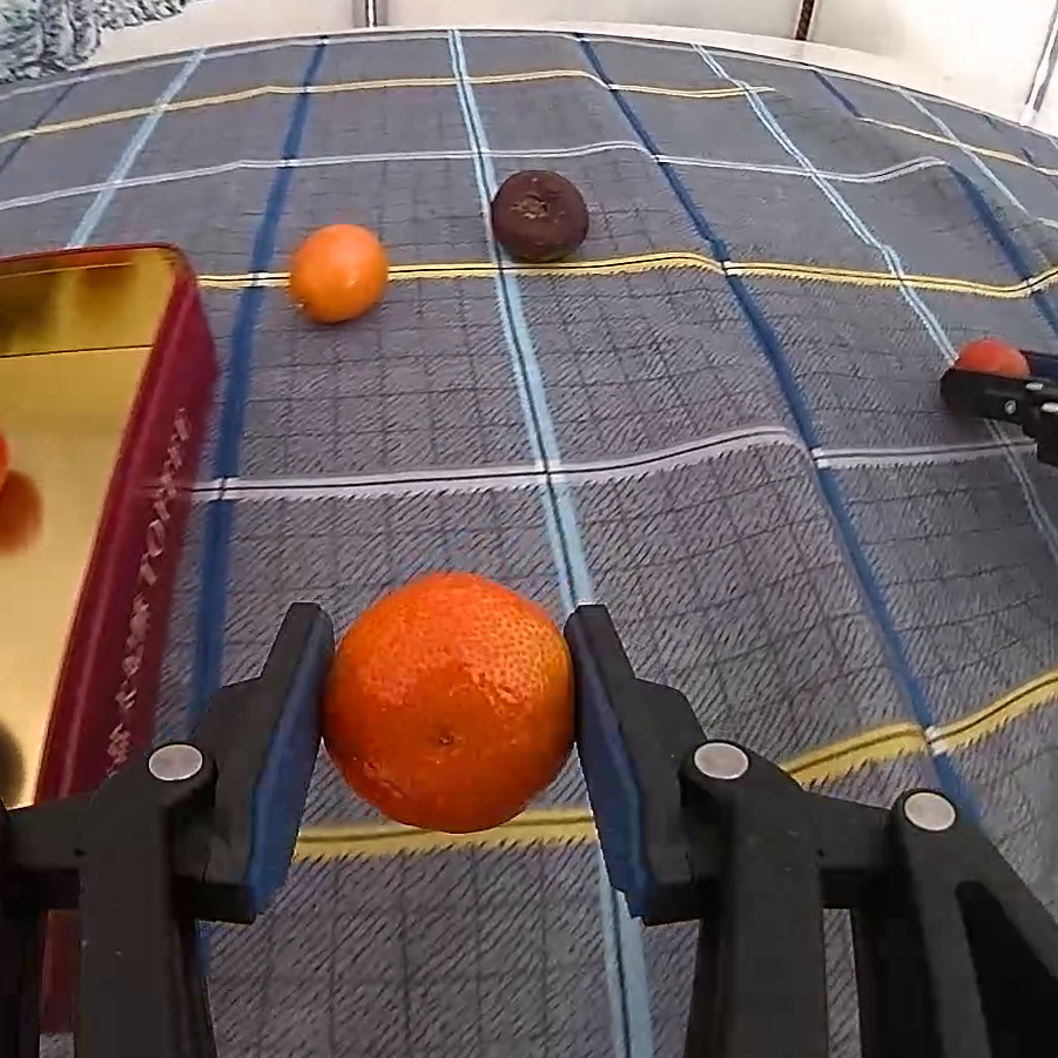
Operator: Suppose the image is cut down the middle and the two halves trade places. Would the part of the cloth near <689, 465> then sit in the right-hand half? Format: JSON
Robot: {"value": "no"}
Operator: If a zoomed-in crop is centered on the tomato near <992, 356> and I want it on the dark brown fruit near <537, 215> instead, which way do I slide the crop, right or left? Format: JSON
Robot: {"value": "left"}
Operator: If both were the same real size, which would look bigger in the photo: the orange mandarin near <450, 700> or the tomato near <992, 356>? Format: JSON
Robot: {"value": "the orange mandarin"}
